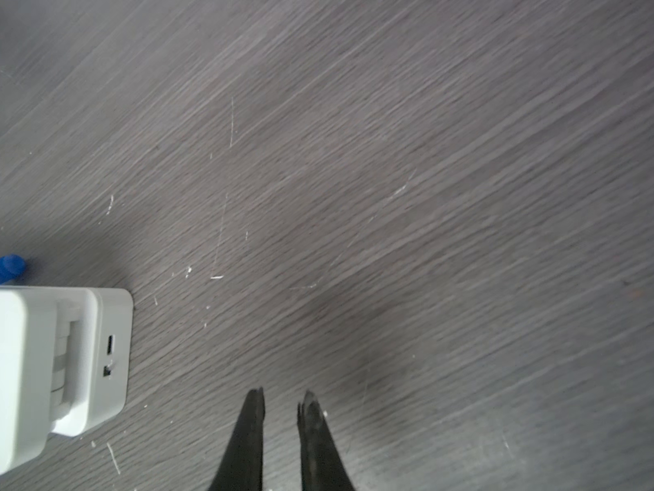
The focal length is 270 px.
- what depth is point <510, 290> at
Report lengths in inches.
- 4.8 in
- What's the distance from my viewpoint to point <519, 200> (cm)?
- 12.4 cm
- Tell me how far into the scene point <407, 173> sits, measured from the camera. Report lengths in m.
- 0.133 m
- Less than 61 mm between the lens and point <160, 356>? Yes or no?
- No
